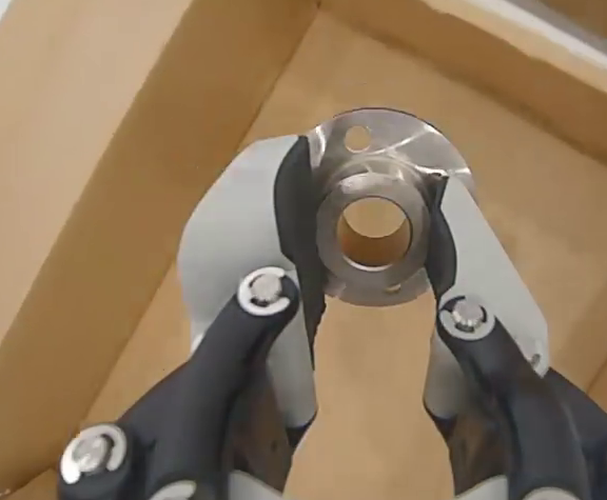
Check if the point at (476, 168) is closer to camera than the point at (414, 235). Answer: no
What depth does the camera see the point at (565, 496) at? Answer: 6.1 centimetres
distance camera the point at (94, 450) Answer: 7.8 centimetres
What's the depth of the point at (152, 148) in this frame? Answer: 23.2 centimetres
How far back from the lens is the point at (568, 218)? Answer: 20.9 centimetres
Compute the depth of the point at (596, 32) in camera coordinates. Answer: 20.3 centimetres
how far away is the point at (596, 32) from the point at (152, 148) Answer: 20.8 centimetres
